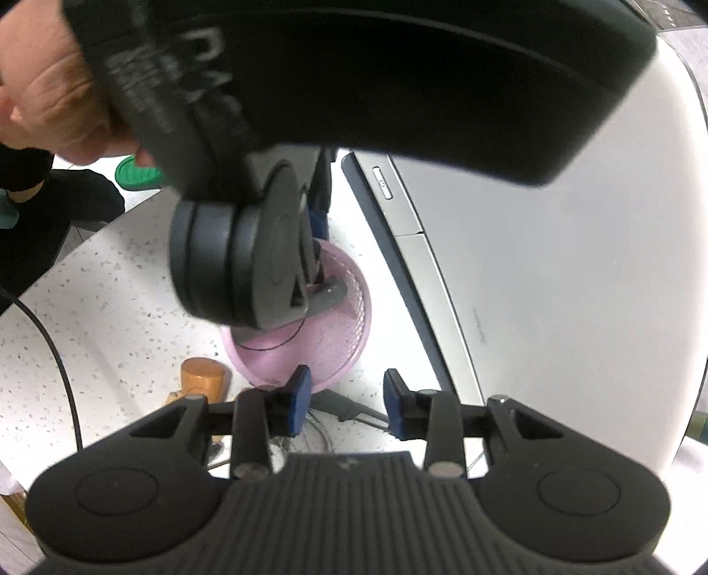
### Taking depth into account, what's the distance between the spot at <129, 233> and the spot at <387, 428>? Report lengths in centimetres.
31.9 cm

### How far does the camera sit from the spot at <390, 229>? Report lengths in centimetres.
29.4 cm

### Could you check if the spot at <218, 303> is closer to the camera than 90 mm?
yes

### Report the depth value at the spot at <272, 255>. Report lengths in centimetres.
7.6 cm

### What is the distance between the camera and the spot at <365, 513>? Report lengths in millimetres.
44 mm

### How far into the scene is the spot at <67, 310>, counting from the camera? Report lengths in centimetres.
19.1 cm

